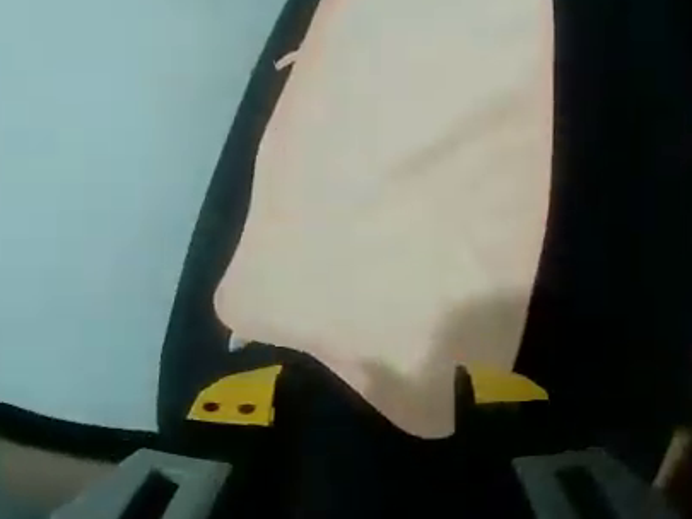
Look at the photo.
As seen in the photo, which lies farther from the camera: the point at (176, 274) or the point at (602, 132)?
The point at (176, 274).
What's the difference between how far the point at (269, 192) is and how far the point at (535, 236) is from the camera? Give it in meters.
0.22 metres.
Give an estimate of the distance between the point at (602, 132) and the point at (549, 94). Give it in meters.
0.04 metres.
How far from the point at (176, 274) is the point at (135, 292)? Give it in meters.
0.09 metres.
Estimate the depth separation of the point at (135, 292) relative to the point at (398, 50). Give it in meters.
0.30 metres.
